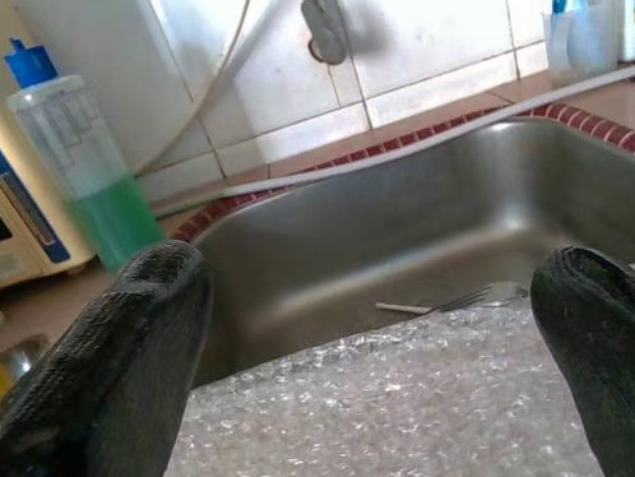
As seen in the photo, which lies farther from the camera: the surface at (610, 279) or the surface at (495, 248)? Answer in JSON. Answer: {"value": "surface at (495, 248)"}
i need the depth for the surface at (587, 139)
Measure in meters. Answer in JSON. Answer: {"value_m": 0.44}
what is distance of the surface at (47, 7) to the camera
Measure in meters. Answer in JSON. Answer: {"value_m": 0.53}
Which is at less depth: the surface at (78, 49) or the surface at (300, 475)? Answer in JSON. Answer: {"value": "surface at (300, 475)"}
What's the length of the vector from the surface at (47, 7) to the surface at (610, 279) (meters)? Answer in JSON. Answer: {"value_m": 0.61}
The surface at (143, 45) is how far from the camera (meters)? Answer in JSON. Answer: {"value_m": 0.55}
